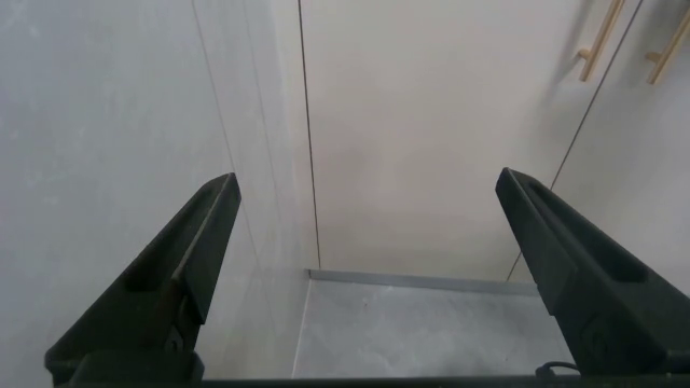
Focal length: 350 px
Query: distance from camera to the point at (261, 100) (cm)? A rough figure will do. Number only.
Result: 41
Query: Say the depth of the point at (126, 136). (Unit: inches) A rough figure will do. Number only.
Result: 7
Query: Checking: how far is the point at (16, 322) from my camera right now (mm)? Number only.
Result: 135
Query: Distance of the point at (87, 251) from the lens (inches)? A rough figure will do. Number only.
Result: 7
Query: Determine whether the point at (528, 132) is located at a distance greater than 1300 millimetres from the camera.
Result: no
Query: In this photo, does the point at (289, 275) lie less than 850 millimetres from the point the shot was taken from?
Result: yes
